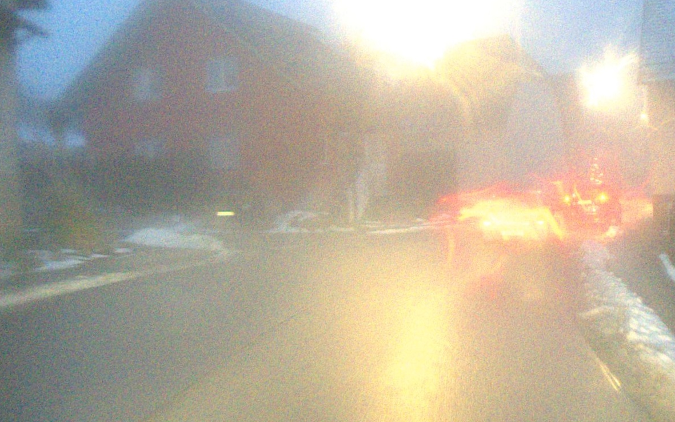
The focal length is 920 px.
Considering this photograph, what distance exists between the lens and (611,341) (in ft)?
30.9

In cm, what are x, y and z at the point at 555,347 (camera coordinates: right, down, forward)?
(217, 130, 911)

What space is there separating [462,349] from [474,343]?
1.16ft

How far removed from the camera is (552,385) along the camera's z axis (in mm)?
7199

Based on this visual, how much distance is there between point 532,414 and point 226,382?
7.78 feet

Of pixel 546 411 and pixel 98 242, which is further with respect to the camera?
pixel 98 242

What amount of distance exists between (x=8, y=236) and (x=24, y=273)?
111 inches

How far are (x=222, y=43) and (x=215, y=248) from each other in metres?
16.8

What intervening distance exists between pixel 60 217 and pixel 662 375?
50.1 ft

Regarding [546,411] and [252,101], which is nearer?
[546,411]

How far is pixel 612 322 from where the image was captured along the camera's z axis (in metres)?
10.3

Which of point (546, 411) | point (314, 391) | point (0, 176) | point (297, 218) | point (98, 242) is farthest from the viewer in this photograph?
point (297, 218)

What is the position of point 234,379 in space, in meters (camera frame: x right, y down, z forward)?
(-0.80, 1.26, 7.34)

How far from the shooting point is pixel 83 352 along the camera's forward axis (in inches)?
339

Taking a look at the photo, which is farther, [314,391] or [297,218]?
[297,218]

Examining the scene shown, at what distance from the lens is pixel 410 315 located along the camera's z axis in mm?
11579

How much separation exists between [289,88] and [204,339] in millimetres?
26145

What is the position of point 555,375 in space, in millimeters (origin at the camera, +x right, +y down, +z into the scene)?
(1853, 1335, 7783)

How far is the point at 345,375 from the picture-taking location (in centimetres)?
770

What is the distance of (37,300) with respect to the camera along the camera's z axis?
40.9 feet

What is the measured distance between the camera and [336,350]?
891 centimetres

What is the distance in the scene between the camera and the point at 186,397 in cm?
691

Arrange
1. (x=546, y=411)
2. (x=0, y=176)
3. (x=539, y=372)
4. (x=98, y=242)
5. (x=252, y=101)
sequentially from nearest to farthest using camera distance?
(x=546, y=411) → (x=539, y=372) → (x=0, y=176) → (x=98, y=242) → (x=252, y=101)
